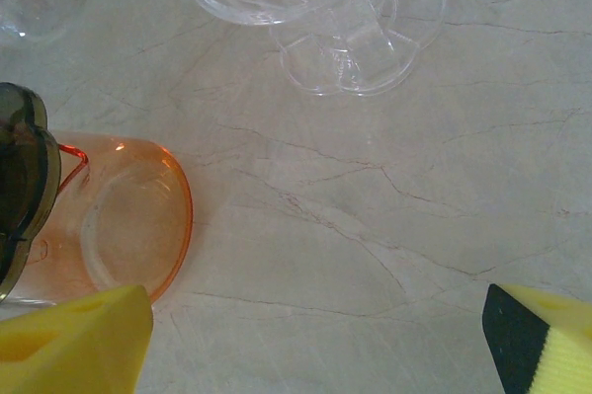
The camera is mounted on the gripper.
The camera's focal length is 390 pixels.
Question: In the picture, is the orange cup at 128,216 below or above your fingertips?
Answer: Above.

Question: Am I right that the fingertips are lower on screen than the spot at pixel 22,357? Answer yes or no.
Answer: No.

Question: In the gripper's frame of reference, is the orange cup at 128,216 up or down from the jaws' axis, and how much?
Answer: Down 2.6 inches.

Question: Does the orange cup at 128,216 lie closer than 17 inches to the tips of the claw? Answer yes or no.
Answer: Yes.

